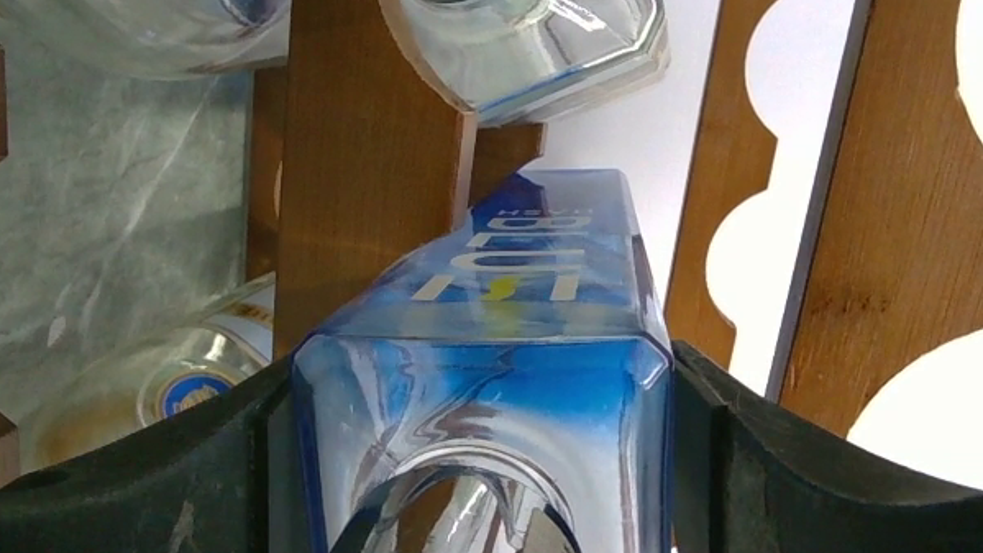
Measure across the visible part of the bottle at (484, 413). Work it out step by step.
Physical size ≈ 5.6 cm
Endpoints: (299, 412), (668, 414)
Size in the image = √((668 - 299)² + (414 - 412)²) = 369 px
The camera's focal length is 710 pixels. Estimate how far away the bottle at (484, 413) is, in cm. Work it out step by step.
Distance from the camera = focal length · physical size / size in the image = 710 · 5.6 / 369 = 10.8 cm
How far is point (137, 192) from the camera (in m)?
0.282
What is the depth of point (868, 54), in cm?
13.0
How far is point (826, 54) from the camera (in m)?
0.335
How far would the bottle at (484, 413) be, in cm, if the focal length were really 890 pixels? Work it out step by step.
Distance from the camera = focal length · physical size / size in the image = 890 · 5.6 / 369 = 13.5 cm
